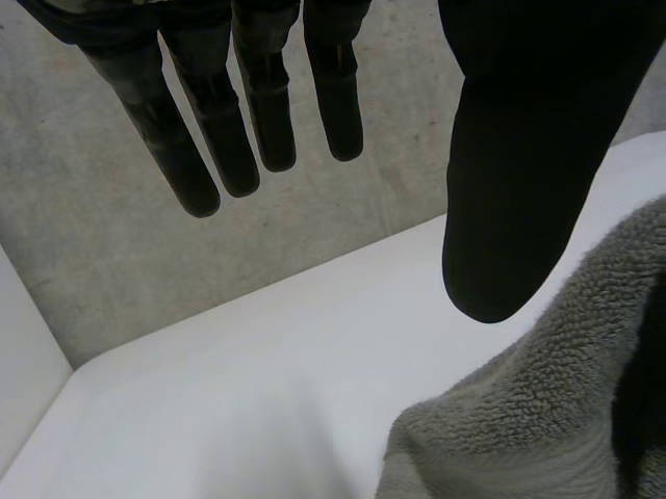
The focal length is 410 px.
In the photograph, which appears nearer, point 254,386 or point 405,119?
point 254,386

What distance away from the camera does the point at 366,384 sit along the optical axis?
343mm

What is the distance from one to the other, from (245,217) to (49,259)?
0.963 ft

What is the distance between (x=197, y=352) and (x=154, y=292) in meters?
0.185

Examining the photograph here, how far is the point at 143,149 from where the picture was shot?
609 mm

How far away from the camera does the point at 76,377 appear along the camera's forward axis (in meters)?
0.582

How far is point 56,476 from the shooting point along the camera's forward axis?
0.362 m

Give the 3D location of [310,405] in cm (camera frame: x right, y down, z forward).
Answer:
(-1.9, 12.7, 33.9)

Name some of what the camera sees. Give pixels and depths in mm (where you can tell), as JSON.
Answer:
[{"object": "bunched grey towel", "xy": [541, 417]}, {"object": "white counter", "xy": [251, 386], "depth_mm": 398}]

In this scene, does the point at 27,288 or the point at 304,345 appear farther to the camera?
the point at 27,288

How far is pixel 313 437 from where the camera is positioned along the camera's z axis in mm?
300

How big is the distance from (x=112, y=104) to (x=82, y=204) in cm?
15.3

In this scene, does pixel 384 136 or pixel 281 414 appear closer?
pixel 281 414

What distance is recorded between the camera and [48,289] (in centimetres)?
60.9

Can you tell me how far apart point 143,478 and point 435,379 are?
0.795 feet

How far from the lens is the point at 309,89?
66.2 centimetres

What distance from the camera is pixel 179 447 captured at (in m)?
0.340

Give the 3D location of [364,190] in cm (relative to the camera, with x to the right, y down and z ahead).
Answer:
(5.4, -11.0, 72.4)
